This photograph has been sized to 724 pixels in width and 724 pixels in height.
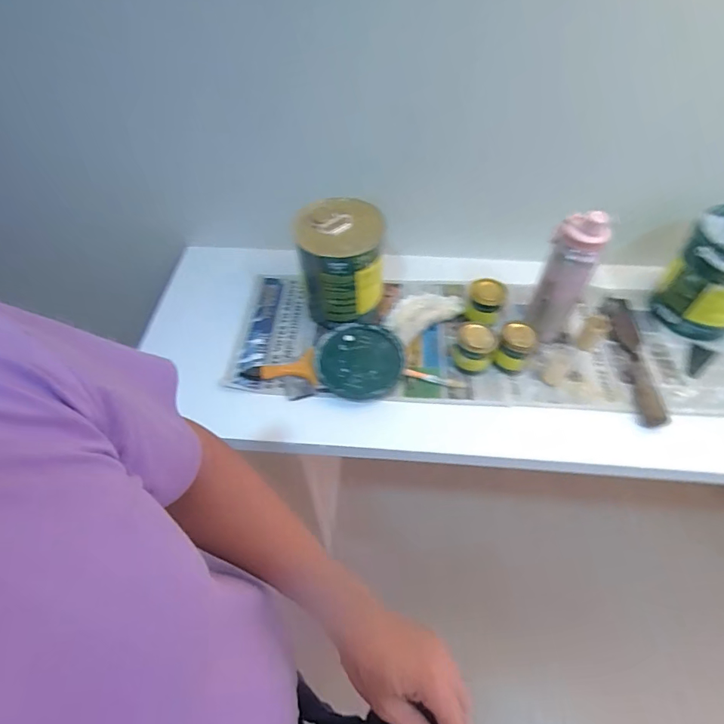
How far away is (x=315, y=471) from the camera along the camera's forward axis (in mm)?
1342

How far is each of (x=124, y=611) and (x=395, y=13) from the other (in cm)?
42.0

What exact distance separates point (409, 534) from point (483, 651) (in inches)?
13.80

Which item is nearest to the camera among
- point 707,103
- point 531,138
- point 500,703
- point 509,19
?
point 509,19

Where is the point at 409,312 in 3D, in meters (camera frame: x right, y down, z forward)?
(0.094, -0.097, 0.891)

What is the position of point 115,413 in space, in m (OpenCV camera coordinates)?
(-0.154, 0.032, 0.281)

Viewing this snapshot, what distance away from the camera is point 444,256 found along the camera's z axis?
102.3cm

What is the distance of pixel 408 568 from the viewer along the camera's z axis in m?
1.329

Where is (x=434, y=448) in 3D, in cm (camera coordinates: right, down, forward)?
(12.1, 14.5, 75.1)

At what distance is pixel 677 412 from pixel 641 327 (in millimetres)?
193

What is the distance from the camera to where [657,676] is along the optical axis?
116.6 centimetres

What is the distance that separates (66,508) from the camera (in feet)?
0.690

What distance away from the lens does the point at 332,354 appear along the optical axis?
2.747 feet

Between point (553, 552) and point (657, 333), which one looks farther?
point (553, 552)

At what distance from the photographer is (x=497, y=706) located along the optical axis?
3.797 feet

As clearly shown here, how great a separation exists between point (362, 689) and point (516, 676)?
1039 millimetres

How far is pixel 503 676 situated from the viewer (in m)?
1.190

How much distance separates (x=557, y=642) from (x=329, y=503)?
0.716m

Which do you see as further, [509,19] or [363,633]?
[509,19]

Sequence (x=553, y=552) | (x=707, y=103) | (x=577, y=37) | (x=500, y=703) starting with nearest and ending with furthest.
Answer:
1. (x=577, y=37)
2. (x=707, y=103)
3. (x=500, y=703)
4. (x=553, y=552)

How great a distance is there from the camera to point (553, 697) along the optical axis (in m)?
1.145

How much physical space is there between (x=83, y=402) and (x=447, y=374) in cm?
65.9

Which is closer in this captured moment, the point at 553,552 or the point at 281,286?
the point at 281,286
